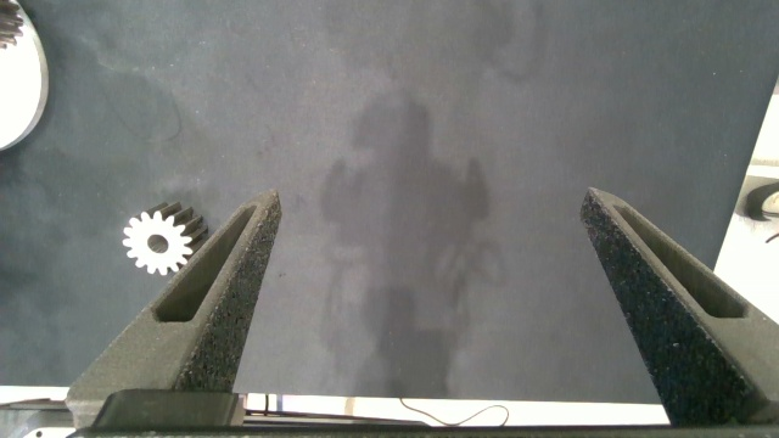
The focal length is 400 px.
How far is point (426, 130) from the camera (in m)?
0.31
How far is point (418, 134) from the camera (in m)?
0.31
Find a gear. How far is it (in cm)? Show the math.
Pixel: (166, 230)
Opposite edges: (136, 265), (187, 208)
Apparent size = √((187 - 136)² + (265 - 208)²) = 76 px
Physical size ≈ 5.6 cm
Depth = focal length × physical size / apparent size = 400 × 5.6 / 76 = 29.5 cm
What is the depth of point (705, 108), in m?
0.31
